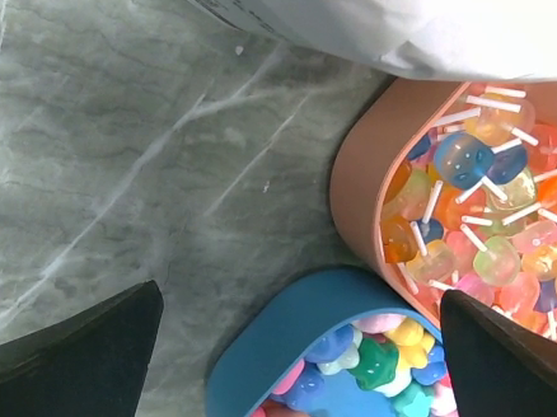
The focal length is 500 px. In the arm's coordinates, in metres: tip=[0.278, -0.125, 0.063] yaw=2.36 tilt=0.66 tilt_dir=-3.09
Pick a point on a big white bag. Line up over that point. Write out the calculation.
Big white bag: at (411, 4)
Where the gripper would land: (238, 235)
Gap right in the image ≈ -0.010 m (as if seen from straight overhead; perspective puts the point's pixel right of the landing spot)
Gap up in the image ≈ 0.079 m
Image right, in the arm's axes = (cos(yaw), sin(yaw)) = (cos(2.36), sin(2.36)) = (-0.710, 0.704)
Image up, in the arm's axes = (-sin(yaw), cos(yaw)) = (-0.704, -0.710)
Move = gap right * image right + gap up * image up = -0.010 * (-0.710, 0.704) + 0.079 * (-0.704, -0.710) = (-0.049, -0.063) m
New position = tip + move = (0.278, -0.125) + (-0.049, -0.063) = (0.229, -0.188) m
Distance to move = sqrt((-0.049)^2 + (-0.063)^2) = 0.080 m
Lined up before the move (within 0.02 m)? 0.080 >= 0.02, so no
